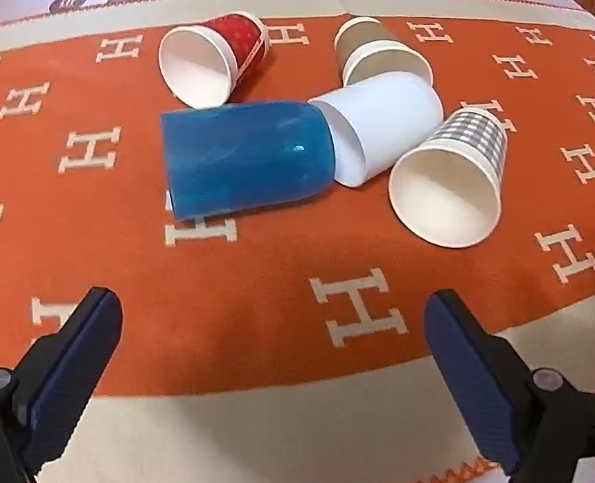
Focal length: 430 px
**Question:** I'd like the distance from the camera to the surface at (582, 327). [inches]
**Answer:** I'd say 10 in.

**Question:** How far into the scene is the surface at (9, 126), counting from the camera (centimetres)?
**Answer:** It's 31 cm away.

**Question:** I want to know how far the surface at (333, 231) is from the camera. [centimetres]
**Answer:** I'd say 28 cm.

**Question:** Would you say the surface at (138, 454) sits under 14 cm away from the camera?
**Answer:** nope

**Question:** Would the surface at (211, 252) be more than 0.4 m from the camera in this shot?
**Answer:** nope

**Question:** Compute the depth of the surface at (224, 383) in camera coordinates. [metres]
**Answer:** 0.22 m from the camera.

